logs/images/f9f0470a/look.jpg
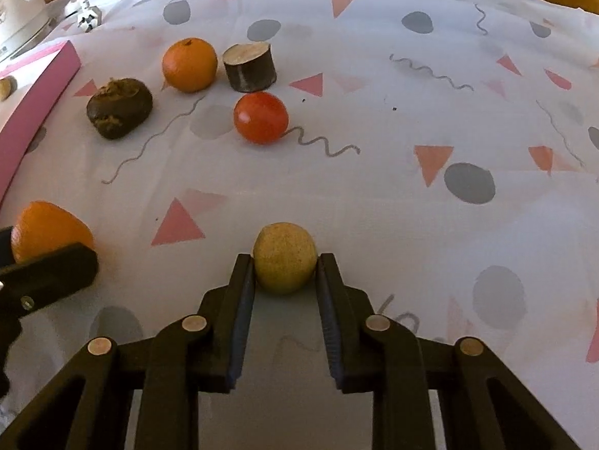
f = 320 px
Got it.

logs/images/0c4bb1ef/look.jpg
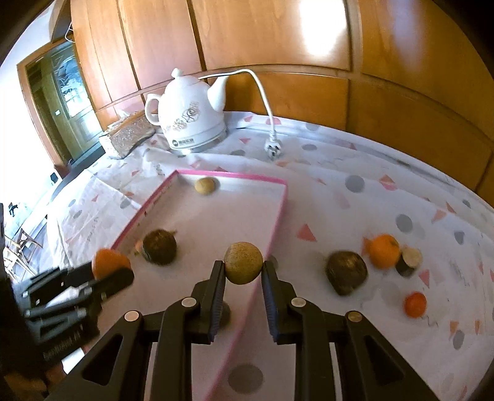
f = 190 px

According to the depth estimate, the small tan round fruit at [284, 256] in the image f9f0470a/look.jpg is 109 mm from the camera.
